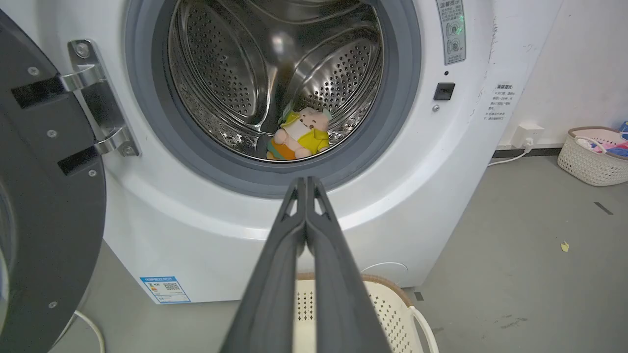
camera range to pixel 111,206 (millimetres)	345
the drum at 220,73 depth (from camera) (millimetres)	631
Distance (pixel 235,91, pixel 111,206) (millimetres)	421
pixel 297,74 distance from lens (millimetres)	649
camera depth of pixel 289,56 (millimetres)	621
farther of pixel 475,131 and pixel 559,319	pixel 559,319
range to pixel 235,91 (millimetres)	658
